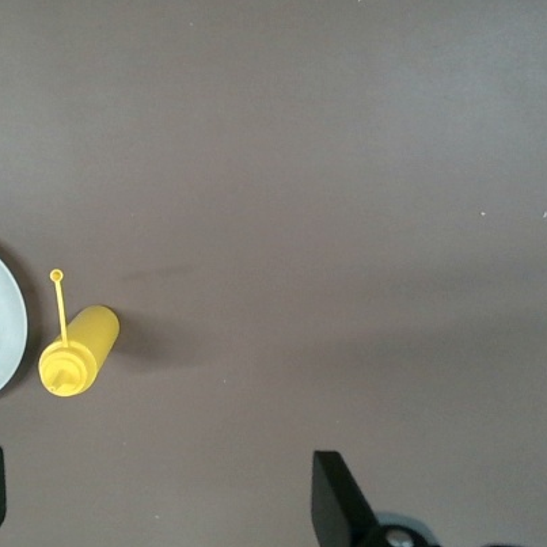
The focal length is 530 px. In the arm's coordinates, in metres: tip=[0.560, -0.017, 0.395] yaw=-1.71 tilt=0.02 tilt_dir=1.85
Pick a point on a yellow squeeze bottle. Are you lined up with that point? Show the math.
Yellow squeeze bottle: at (72, 360)
Where the gripper would land: (191, 281)
Offset right in the picture ~ -0.092 m
Offset up in the picture ~ -0.042 m
Picture right, in the arm's axes = (cos(yaw), sin(yaw)) = (cos(-1.71), sin(-1.71)) = (-0.139, -0.990)
Picture up, in the arm's axes = (-sin(yaw), cos(yaw)) = (0.990, -0.139)
Move = offset right * picture right + offset up * picture up = -0.092 * (-0.139, -0.990) + (-0.042) * (0.990, -0.139) = (-0.029, 0.097) m
Target = tip + move = (0.560, -0.017) + (-0.029, 0.097) = (0.531, 0.080) m
Distance to move = sqrt((-0.029)**2 + 0.097**2) = 0.101 m
Lined up (within 0.02 m)? 0.101 >= 0.02, so no
